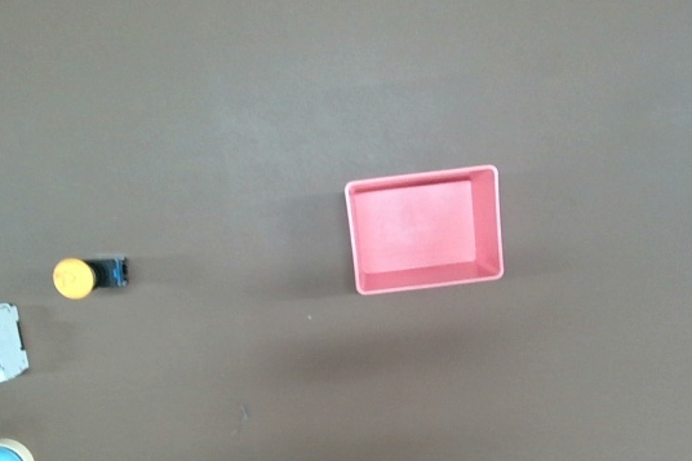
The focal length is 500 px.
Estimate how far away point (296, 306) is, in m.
0.56
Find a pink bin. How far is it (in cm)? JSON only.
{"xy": [425, 229], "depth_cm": 54.1}
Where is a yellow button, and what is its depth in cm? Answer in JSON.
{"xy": [75, 279], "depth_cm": 47.4}
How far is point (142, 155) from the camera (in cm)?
52.6
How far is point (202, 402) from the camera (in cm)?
58.3
